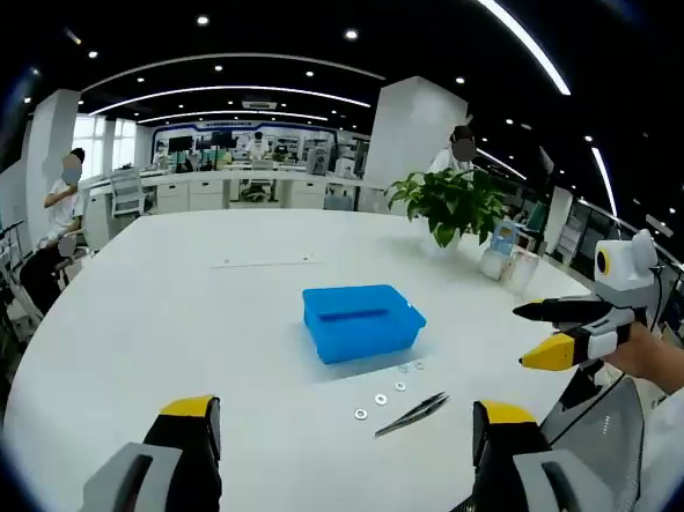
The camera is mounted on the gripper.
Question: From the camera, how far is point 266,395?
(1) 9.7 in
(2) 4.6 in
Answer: (1) 9.7 in

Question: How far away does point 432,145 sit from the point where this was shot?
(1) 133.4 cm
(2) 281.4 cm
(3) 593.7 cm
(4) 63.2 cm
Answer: (2) 281.4 cm

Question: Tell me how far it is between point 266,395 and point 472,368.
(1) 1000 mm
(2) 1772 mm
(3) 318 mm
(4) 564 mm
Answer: (3) 318 mm

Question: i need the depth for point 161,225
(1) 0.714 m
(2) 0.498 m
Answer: (1) 0.714 m

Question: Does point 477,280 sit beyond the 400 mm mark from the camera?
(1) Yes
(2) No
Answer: (1) Yes

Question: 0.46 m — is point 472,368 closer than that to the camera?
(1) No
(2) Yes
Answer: (2) Yes

